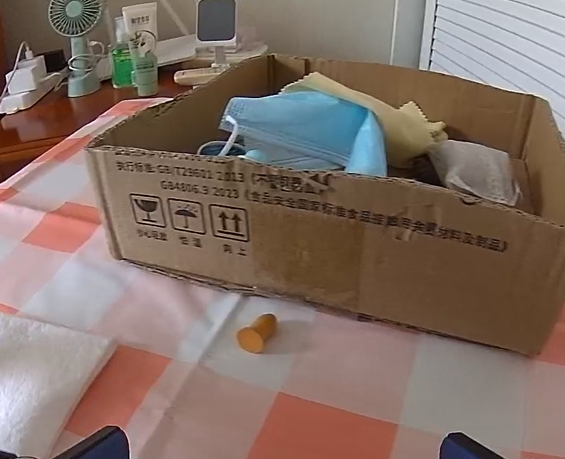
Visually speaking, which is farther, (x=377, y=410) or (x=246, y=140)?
(x=246, y=140)

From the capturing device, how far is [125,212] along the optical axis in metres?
0.260

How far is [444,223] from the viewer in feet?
0.643

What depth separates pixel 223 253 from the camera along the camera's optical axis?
251mm

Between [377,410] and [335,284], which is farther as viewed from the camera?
[335,284]

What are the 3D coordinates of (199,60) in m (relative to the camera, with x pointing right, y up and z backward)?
(-0.151, 0.318, -0.857)

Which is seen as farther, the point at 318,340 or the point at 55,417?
the point at 318,340

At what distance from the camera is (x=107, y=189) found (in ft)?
0.837

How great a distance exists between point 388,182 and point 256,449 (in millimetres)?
122

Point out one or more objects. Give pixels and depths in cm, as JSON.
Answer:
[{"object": "grey pouch", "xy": [478, 169], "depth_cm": 28.3}, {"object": "cardboard box", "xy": [368, 260], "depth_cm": 22.0}, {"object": "yellow cloth", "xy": [368, 104], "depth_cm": 30.9}, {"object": "small orange earplug", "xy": [257, 333], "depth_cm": 22.5}]

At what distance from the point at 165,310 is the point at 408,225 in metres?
0.135

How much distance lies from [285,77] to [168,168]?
0.809 feet

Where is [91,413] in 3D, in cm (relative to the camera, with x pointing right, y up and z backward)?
(-8.7, -8.0, -19.6)

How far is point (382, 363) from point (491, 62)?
25.96 inches

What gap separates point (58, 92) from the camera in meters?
0.843

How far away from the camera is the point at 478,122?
0.401 m

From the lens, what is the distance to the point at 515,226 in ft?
0.601

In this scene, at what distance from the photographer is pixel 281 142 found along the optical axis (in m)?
0.318
